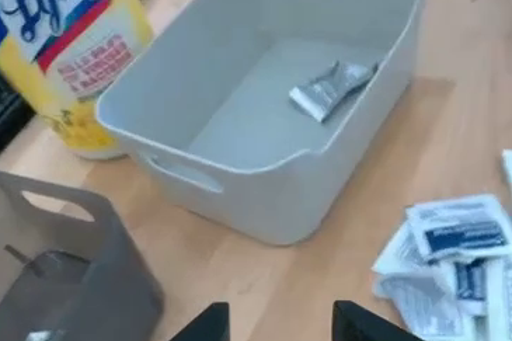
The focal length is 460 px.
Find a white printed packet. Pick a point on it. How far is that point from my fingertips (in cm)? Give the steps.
Where the fingertips would meet: pixel (277, 317), depth ≈ 11.0 cm
White printed packet: pixel (463, 228), depth ≈ 24.1 cm
Ahead = object depth − fingertip depth = 24.1 − 11.0 = 13.1 cm
Right of the fingertips ≈ 11.2 cm
Down from the fingertips ≈ -2.4 cm
Distance = √(ahead² + right² + down²) = √(13.1² + 11.2² + (-2.4)²) = 17.4 cm
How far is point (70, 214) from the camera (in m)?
0.292
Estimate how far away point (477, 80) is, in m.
0.303
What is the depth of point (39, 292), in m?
0.312
